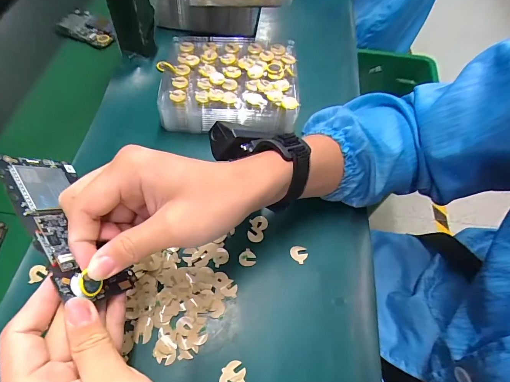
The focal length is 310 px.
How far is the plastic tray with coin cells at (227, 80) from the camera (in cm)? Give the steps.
Edge pixels: (157, 92), (298, 91)
True size ≈ 19.0 cm
Apparent size = √((298 − 157)² + (92 − 91)²) = 141 px
Depth = focal length × true size / apparent size = 310 × 19.0 / 141 = 41.8 cm
